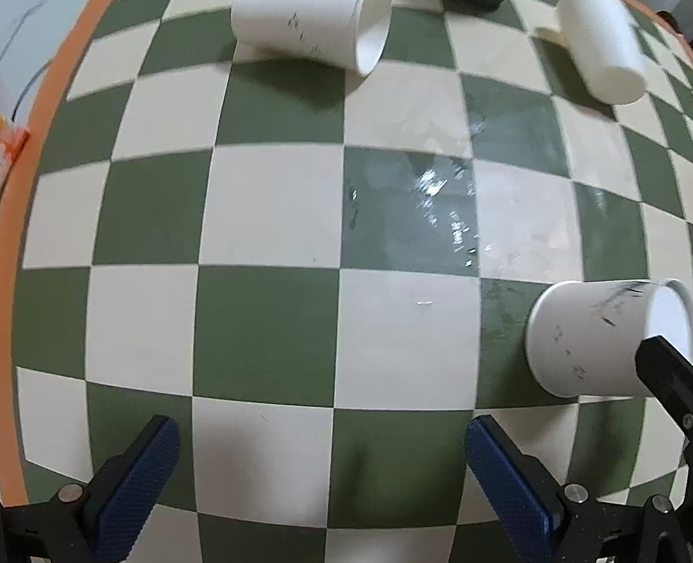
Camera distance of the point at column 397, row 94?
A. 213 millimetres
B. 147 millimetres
A.
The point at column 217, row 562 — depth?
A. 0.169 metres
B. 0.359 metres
A.
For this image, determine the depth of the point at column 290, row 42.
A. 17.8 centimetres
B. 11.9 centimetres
A.
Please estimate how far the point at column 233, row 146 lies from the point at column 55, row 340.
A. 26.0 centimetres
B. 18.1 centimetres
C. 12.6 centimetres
B.
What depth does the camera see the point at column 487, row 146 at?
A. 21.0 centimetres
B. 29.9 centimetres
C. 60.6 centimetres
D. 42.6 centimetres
A.
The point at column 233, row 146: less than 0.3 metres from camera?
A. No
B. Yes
B.
